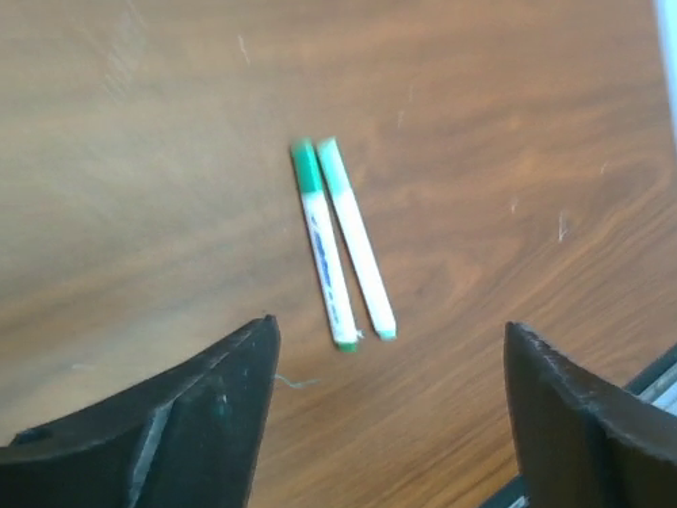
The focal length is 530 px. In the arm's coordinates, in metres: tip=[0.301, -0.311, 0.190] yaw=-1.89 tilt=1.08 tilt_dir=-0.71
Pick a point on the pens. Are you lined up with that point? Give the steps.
Pens: at (356, 236)
Spot straight below the gripper: (219, 321)
Offset right in the image ≈ 0.076 m
Offset up in the image ≈ 0.050 m
Image right, in the arm's axes = (cos(yaw), sin(yaw)) = (cos(-1.89), sin(-1.89)) = (-0.314, -0.949)
Image up, in the arm's axes = (-sin(yaw), cos(yaw)) = (0.949, -0.314)
Move = offset right × image right + offset up × image up = 0.076 × (-0.314, -0.949) + 0.050 × (0.949, -0.314) = (0.024, -0.088) m
Target = tip + move = (0.301, -0.311) + (0.024, -0.088) = (0.325, -0.399) m
Distance to move = √(0.024² + (-0.088)²) = 0.091 m
Lined up (within 0.02 m)? 0.091 ≥ 0.02, so no
